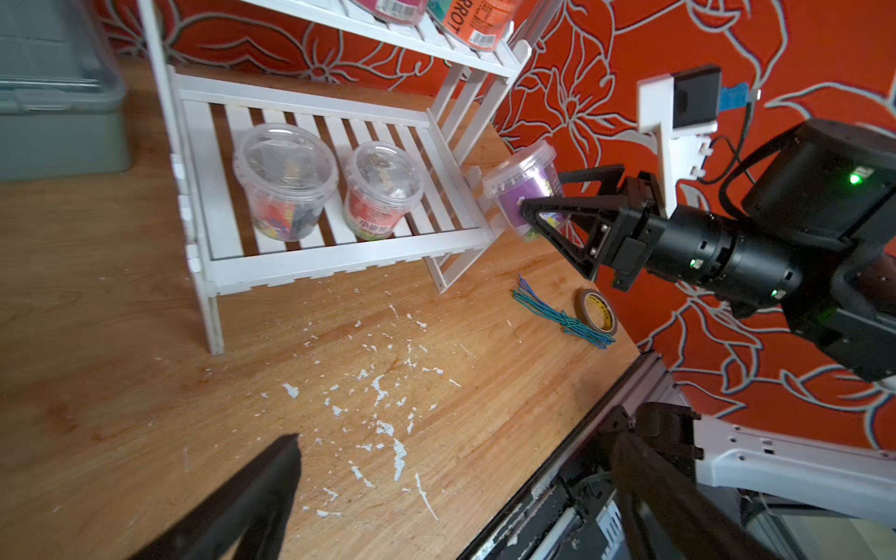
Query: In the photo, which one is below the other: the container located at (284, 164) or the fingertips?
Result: the fingertips
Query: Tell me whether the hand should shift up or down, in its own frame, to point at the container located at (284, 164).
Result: up
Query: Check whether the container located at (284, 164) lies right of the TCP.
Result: no
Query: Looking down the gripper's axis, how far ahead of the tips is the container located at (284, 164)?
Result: 18 cm
